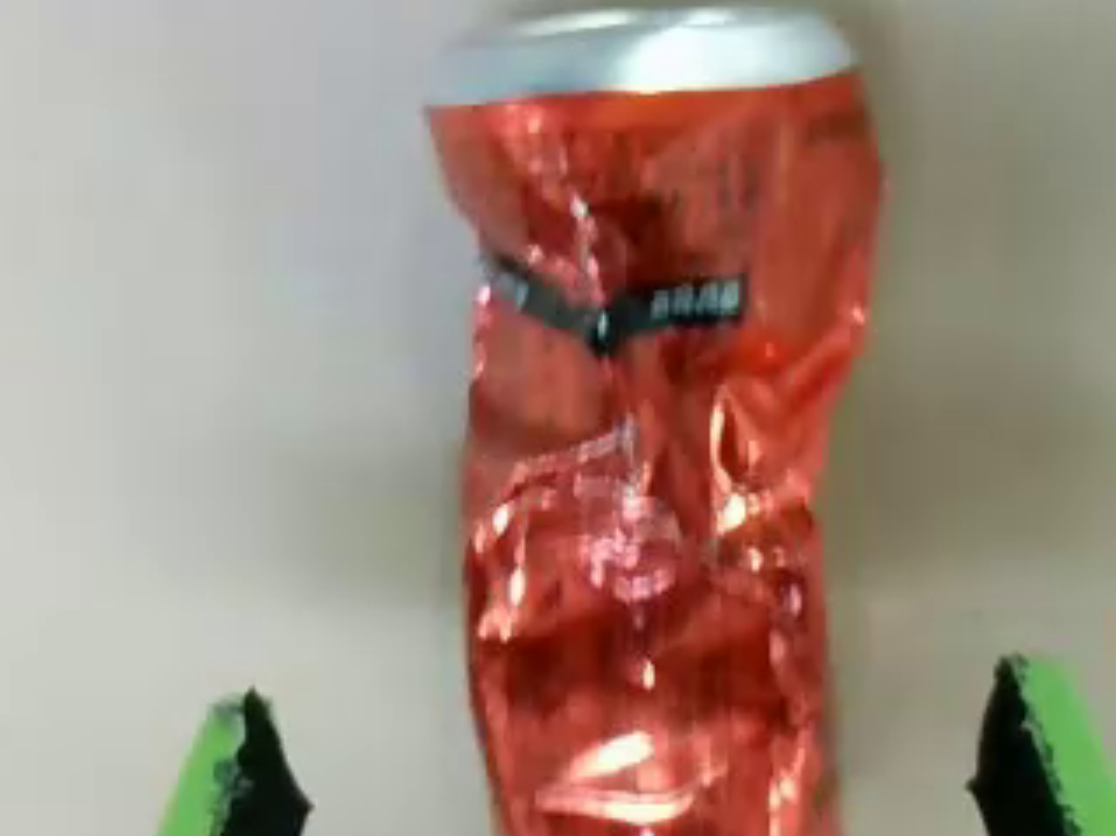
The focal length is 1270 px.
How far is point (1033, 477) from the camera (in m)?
0.183
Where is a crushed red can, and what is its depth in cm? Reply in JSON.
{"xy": [662, 173], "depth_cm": 12.5}
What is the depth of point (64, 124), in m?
0.176
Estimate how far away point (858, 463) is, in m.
0.184
